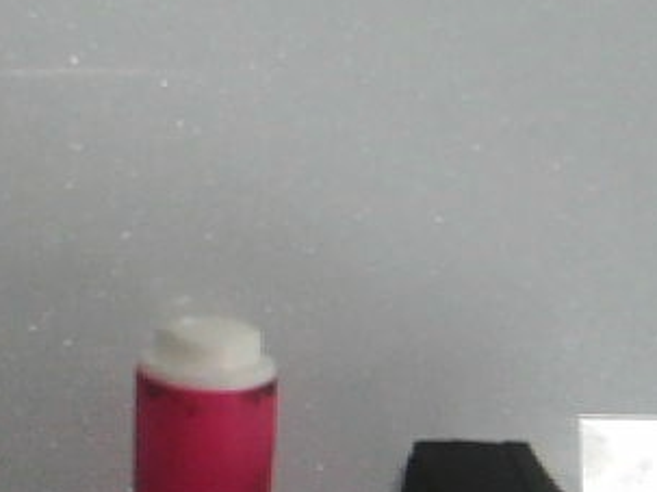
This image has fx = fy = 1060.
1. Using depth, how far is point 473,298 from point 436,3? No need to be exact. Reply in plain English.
Around 3 centimeters.
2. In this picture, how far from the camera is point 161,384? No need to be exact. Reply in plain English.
About 12 centimeters.
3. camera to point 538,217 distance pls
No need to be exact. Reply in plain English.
About 13 centimeters from the camera.
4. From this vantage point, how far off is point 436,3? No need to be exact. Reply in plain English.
Approximately 13 centimeters.
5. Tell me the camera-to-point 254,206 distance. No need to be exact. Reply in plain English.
The depth is 12 centimeters.
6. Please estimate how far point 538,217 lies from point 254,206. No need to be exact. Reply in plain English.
Around 3 centimeters, point to point.
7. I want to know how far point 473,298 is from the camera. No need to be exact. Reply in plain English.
About 13 centimeters.
